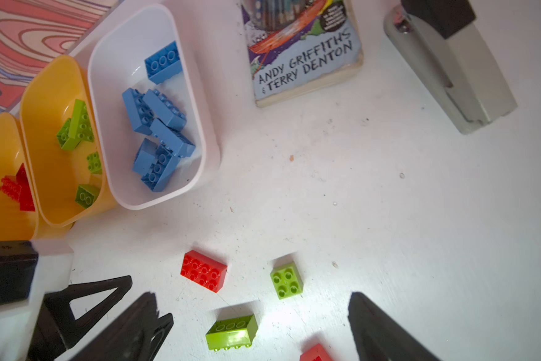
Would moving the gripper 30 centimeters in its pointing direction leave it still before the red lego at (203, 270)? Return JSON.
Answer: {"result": false}
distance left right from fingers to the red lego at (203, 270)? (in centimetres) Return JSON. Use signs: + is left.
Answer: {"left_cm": 6.4}
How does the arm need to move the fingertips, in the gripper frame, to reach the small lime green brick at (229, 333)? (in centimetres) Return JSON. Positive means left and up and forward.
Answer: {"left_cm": 2.4, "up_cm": -19.3, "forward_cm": 9.8}
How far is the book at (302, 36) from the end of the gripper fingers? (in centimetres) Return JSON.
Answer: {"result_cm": 27.7}
